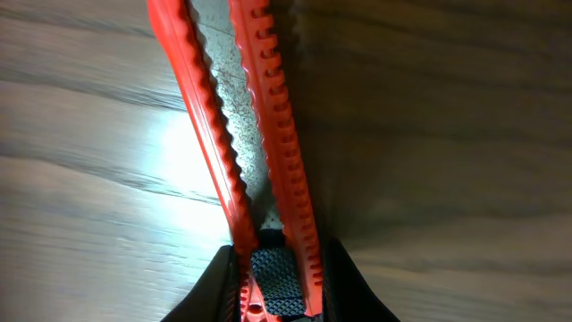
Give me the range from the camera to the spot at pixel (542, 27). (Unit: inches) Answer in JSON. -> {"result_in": 2.5}
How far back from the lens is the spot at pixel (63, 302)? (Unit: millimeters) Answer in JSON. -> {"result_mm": 128}
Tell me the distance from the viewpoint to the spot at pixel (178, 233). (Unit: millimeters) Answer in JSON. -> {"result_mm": 102}
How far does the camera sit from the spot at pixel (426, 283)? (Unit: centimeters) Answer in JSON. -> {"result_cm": 10.4}
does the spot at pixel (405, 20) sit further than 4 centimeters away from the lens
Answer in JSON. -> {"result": true}
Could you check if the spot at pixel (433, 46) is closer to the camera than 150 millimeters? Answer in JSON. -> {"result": true}
